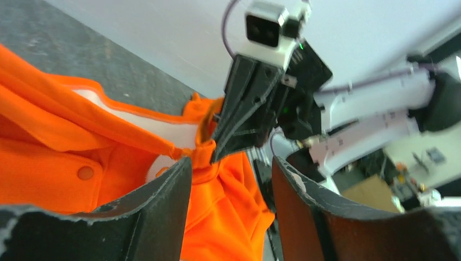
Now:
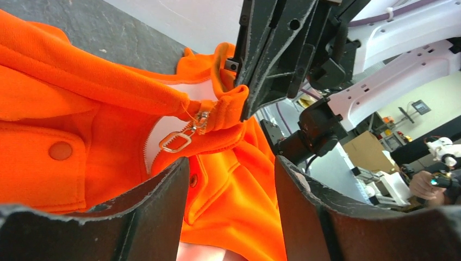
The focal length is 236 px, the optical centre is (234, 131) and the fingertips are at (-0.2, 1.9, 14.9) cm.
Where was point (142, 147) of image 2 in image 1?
[145, 175]
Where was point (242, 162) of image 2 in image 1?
[227, 195]
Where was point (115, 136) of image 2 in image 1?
[125, 165]
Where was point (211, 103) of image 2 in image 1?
[189, 151]
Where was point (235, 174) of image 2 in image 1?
[218, 204]
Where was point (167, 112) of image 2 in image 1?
[162, 152]
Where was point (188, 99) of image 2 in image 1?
[173, 147]
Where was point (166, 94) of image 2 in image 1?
[160, 142]
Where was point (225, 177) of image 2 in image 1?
[207, 206]
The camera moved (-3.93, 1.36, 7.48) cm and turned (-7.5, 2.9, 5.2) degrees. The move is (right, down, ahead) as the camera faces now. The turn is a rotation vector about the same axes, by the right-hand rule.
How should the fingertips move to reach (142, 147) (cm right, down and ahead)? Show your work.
Same point in image 1: (145, 175)
Lens distortion: small
Without the rotation = (145, 175) rotated by (7.5, -2.9, -5.2) degrees = (136, 153)
Parallax in x = 136 - 142 = -6 px, too small to triangulate
Depth ~ 25.6 cm
Right of the camera = (x - centre x) * depth / focal length = (142 - 234) * 25.6 / 236 = -10.0 cm
Down from the camera = (y - centre y) * depth / focal length = (147 - 131) * 25.6 / 236 = 1.7 cm
Offset = (right, down, depth) - fingertips = (-10.0, 1.7, 25.6) - (-0.2, 1.9, 14.9) = (-9.8, -0.2, 10.7) cm
Would closing now pinch that exact spot? no
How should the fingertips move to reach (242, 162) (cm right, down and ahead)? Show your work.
Same point in image 1: (227, 195)
Lens distortion: small
Without the rotation = (227, 195) rotated by (7.5, -2.9, -5.2) degrees = (220, 164)
Parallax in x = 220 - 242 = -22 px
Pixels from centre = 220 - 234 = -14 px
Depth = (focal length * move right - pixels from centre * move ahead) / parallax = (236 * (-3.93) - (-14) * 7.48) / (-22) = (-927.48 - (-104.72)) / (-22) = -822.76 / (-22) = 37.4 cm
Right of the camera = (x - centre x) * depth / focal length = (242 - 234) * 37.4 / 236 = 1.3 cm
Down from the camera = (y - centre y) * depth / focal length = (162 - 131) * 37.4 / 236 = 4.9 cm
Offset = (right, down, depth) - fingertips = (1.3, 4.9, 37.4) - (-0.2, 1.9, 14.9) = (1.5, 3.0, 22.5) cm
Would closing now pinch that exact spot? no
